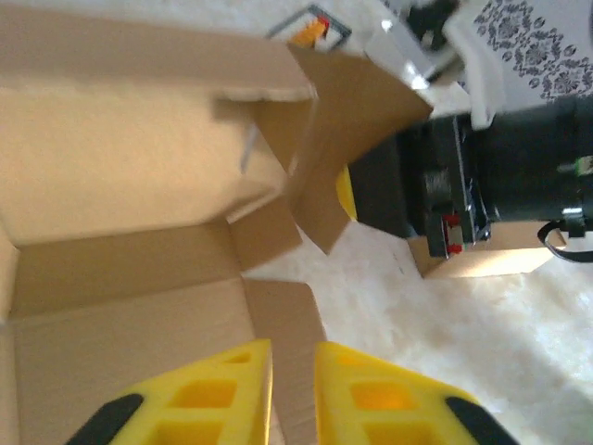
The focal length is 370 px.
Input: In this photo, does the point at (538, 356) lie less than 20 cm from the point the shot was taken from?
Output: no
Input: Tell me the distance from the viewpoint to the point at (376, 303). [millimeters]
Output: 314 mm, roughly.
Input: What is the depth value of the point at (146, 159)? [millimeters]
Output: Depth: 211 mm.
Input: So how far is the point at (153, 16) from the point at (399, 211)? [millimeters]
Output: Roughly 365 mm in a straight line.
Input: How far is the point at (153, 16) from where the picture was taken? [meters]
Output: Around 0.397 m.
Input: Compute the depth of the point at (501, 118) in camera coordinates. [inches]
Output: Close to 6.9 in.
